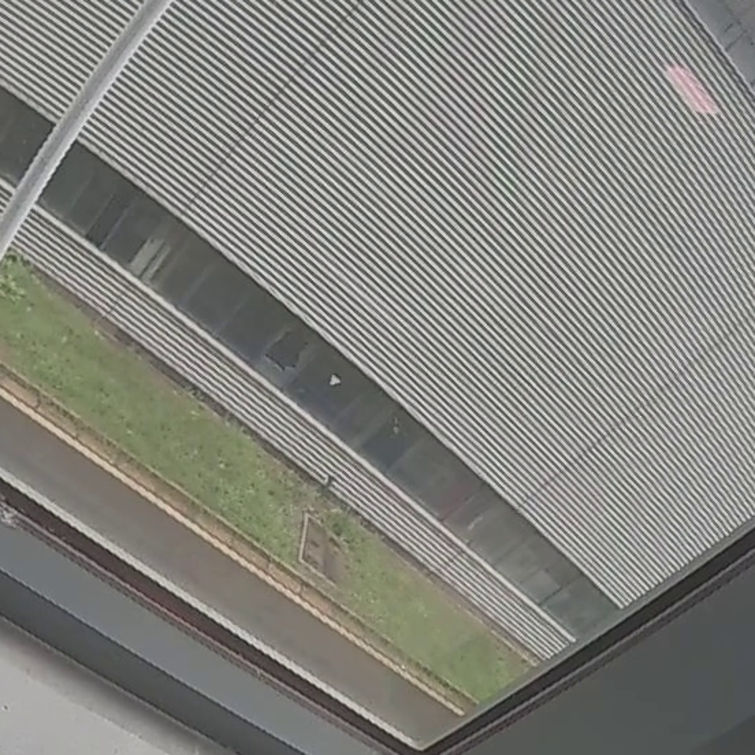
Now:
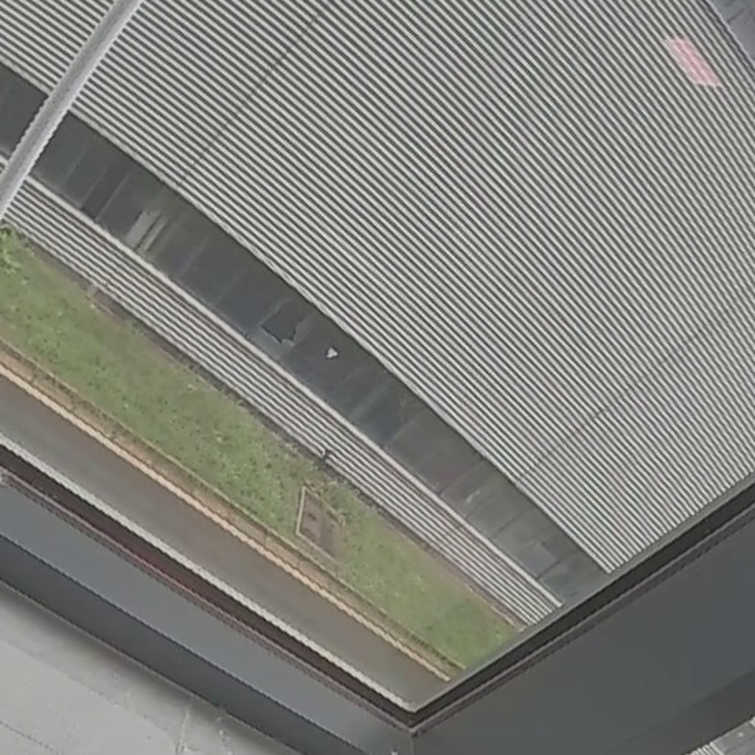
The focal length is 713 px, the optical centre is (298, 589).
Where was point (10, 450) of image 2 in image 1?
[14, 487]
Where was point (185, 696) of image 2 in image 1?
[191, 732]
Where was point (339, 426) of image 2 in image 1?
[343, 453]
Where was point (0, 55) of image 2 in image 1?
[7, 83]
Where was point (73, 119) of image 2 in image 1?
[79, 148]
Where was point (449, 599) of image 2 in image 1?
[455, 631]
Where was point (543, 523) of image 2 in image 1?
[547, 550]
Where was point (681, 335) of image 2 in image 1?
[686, 364]
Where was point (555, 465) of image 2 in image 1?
[562, 496]
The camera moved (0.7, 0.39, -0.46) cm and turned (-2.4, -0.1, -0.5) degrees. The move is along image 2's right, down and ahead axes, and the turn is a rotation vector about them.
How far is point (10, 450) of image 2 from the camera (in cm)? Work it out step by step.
Match in image 1: (14, 487)
Lens distortion: too large to triangulate
Estimated depth ≈ 58.6 cm
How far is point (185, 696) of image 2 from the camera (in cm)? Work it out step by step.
Match in image 1: (191, 732)
Lens distortion: small
Without the rotation = (191, 732) rotated by (2.4, 0.1, 0.5) degrees = (192, 700)
Parallax in x = 192 − 185 = 7 px, too small to triangulate
Estimated depth ≈ 64.4 cm
